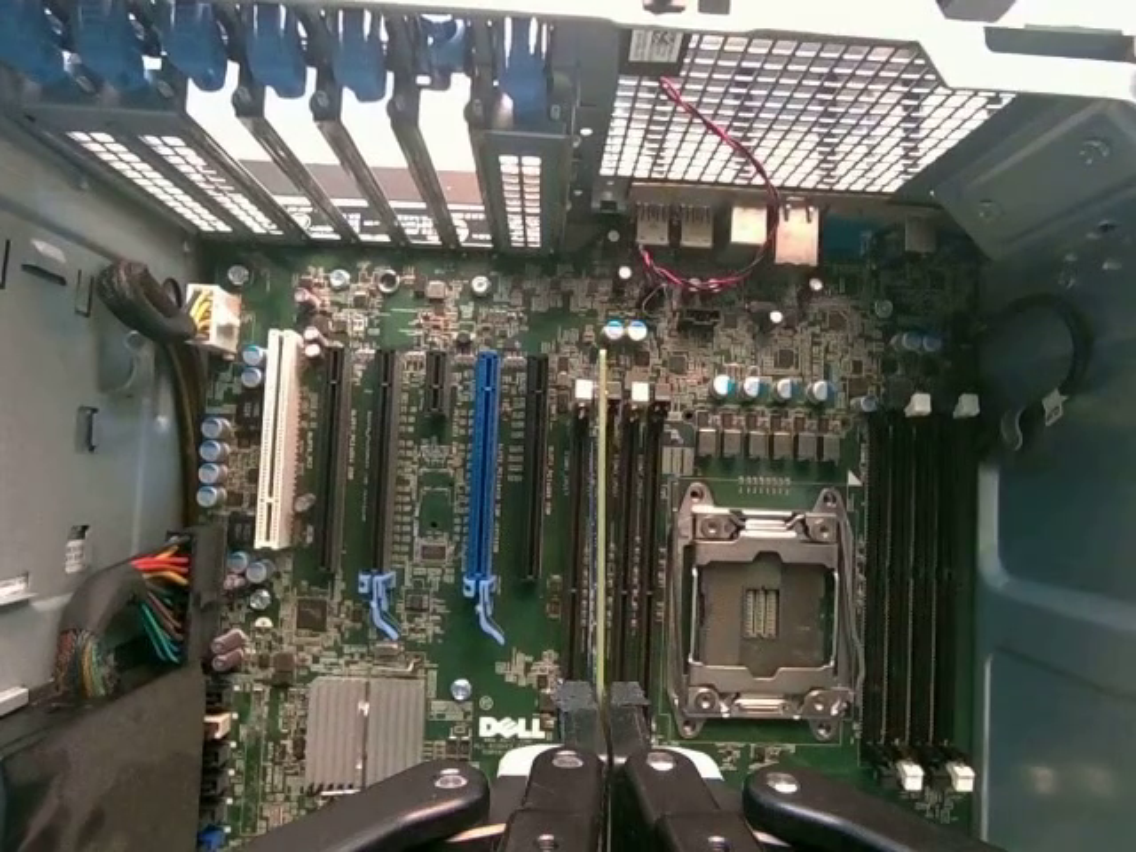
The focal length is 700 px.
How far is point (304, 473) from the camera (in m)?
0.29
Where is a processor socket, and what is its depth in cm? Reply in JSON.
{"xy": [762, 613], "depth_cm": 28.9}
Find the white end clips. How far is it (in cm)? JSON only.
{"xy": [584, 386], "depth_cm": 27.5}
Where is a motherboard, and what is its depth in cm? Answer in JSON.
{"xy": [428, 535], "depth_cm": 28.8}
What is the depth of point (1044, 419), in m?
0.26
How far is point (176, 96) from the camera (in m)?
0.18
